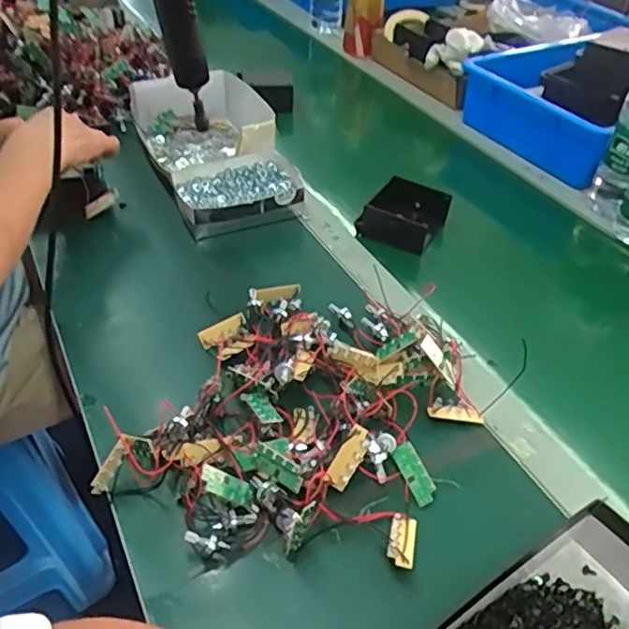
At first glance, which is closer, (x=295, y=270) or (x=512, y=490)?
(x=512, y=490)

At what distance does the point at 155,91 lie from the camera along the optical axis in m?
0.838

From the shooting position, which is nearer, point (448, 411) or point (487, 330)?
point (448, 411)

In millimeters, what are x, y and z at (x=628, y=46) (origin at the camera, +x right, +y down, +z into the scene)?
(476, -407, 901)

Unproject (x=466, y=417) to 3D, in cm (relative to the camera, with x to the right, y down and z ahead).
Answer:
(13.0, 8.8, 50.7)

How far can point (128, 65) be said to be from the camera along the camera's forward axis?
93.8cm

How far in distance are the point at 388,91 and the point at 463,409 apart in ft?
2.727

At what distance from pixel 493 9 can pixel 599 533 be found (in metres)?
1.076

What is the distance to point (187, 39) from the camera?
1.783ft

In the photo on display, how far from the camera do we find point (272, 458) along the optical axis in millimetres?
429

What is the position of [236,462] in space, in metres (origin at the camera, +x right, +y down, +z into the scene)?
(-0.058, 0.110, 0.441)

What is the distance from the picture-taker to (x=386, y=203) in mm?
744

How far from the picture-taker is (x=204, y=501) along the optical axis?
43.1cm

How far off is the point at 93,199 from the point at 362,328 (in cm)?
36.8

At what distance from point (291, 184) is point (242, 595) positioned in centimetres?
48.8

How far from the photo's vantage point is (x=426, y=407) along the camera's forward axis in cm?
50.3

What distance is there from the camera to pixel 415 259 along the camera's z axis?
28.24 inches

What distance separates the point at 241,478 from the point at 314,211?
0.385m

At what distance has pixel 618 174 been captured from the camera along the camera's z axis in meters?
0.736

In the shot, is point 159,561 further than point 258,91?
No

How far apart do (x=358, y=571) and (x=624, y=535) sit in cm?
17.9

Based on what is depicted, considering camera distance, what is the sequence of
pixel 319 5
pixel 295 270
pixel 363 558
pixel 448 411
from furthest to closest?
pixel 319 5 > pixel 295 270 > pixel 448 411 > pixel 363 558

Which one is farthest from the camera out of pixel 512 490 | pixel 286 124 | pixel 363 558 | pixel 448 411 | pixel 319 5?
pixel 319 5
